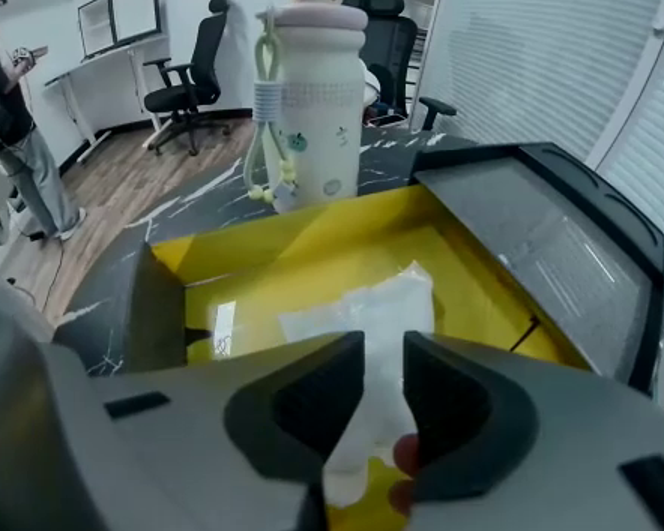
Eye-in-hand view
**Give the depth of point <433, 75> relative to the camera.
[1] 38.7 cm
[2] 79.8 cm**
2

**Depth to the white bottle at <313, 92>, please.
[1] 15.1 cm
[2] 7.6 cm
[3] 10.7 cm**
3

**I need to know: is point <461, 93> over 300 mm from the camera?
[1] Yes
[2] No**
1

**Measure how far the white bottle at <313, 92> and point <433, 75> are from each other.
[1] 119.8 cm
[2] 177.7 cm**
1

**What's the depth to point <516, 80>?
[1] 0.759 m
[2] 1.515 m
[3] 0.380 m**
3

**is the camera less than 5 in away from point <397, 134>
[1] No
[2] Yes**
1

